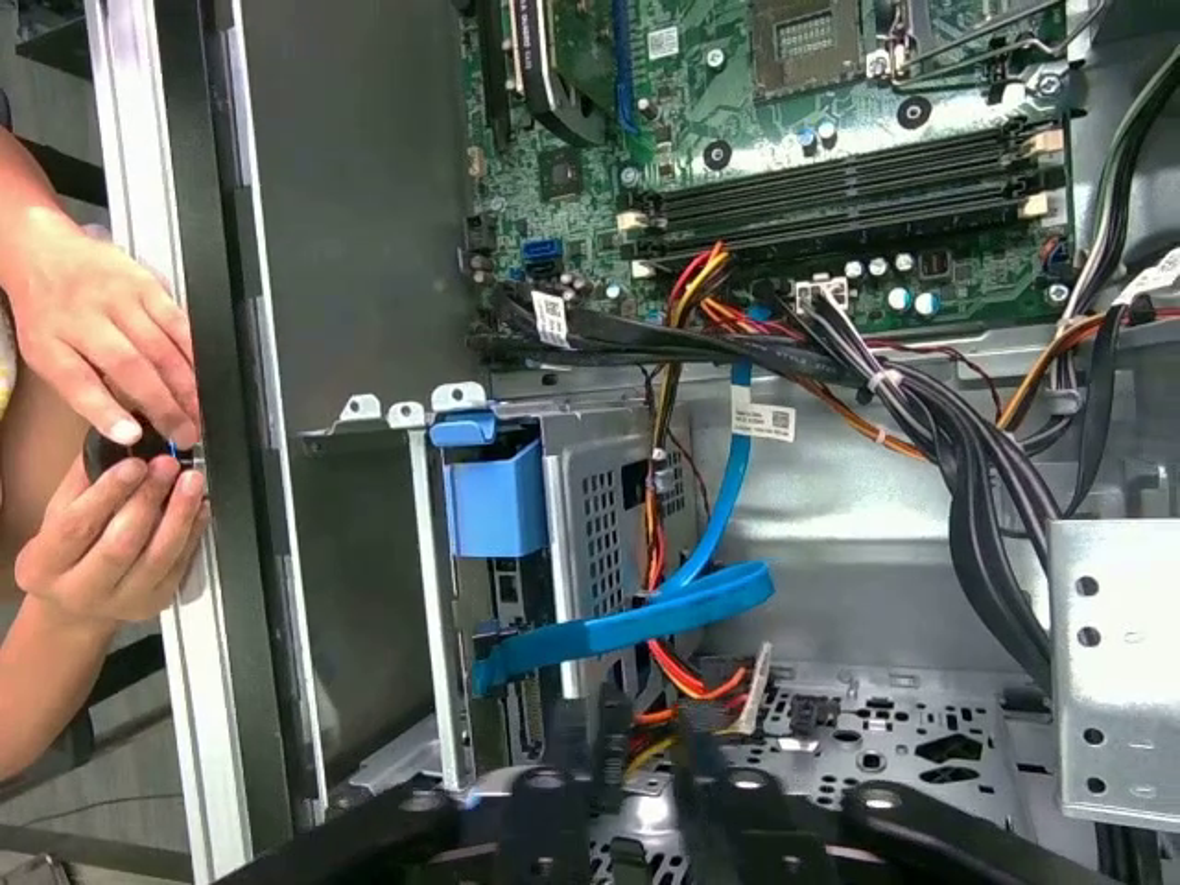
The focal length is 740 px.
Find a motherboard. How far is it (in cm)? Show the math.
Position in the image: (646, 129)
Endpoints: (469, 166), (1066, 166)
Span in the image = 1066 - 469 = 597 px
Physical span ≈ 24.1 cm
Depth = focal length × physical span / span in the image = 740 × 24.1 / 597 = 29.9 cm
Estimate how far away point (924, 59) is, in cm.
26.1
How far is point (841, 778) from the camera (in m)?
0.243
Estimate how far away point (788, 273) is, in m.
0.288
